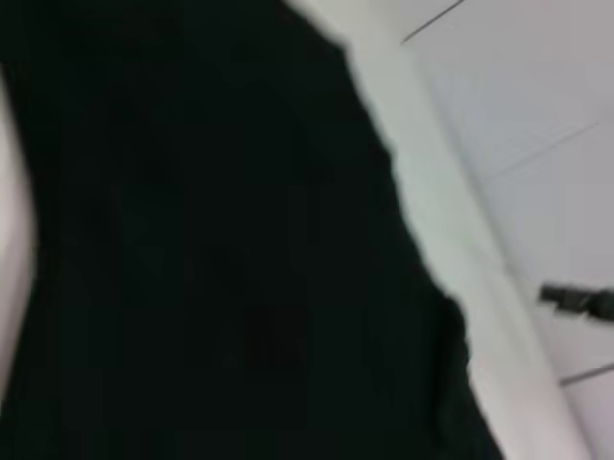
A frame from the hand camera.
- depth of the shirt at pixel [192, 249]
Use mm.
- 333 mm
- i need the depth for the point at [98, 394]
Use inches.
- 9.5 in
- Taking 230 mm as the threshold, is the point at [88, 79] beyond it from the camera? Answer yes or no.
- yes
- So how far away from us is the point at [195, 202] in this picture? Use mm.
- 356 mm
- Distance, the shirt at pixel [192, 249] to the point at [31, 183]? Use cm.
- 9.5 cm
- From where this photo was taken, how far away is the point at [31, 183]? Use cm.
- 26.6 cm
